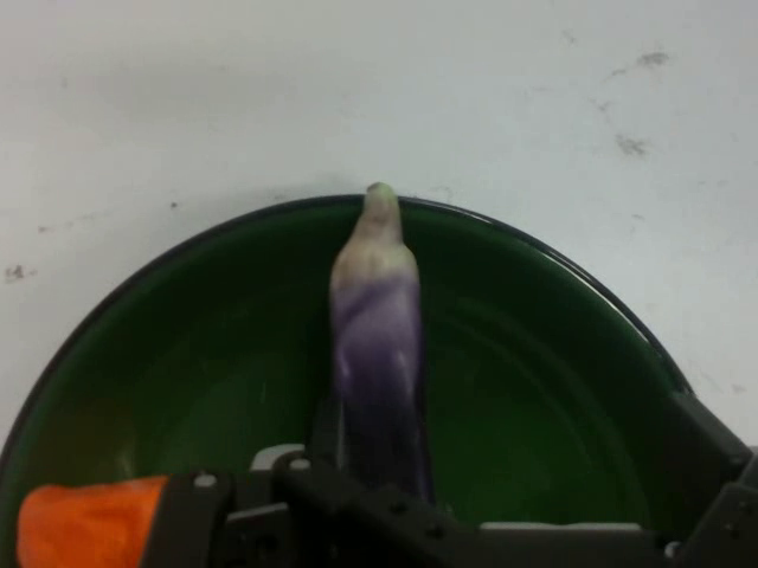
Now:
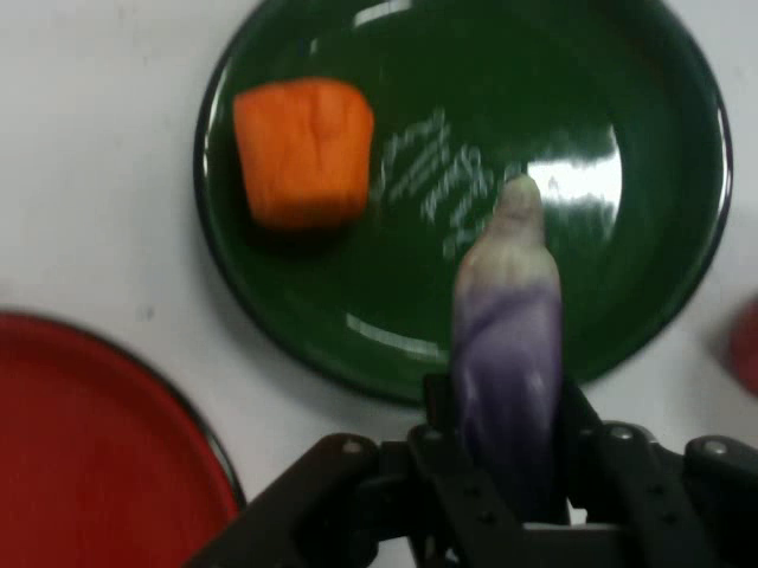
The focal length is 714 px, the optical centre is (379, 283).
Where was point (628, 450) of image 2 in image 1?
on the gripper
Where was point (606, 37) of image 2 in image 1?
[571, 369]
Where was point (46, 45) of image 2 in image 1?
out of view
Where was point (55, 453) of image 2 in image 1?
out of view
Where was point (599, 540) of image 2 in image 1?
on the gripper
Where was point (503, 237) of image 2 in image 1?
moved
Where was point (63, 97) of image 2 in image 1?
out of view
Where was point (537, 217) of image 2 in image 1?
moved
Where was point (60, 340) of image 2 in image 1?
out of view
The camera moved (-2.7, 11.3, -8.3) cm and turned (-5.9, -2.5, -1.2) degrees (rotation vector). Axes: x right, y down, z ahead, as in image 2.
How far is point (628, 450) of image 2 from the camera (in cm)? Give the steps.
Match in image 1: it moves with the camera, so can't triangulate
Depth: about 12.4 cm
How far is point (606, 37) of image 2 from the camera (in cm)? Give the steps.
Match in image 1: (571, 369)
Lens distortion: small
Corrected for the turn = (571, 369) rotated by (5.9, 2.5, 1.2) degrees = (602, 300)
Parallax in y = 300 - 37 = 263 px
Pixels from centre = 300 - 283 = 17 px
Depth = (focal length * move down - pixels from centre * move ahead) / parallax = (714 * 11.3 - 17 * (-8.3)) / 263 = (8068.2 - (-141.1)) / 263 = 8209.3 / 263 = 31.2 cm
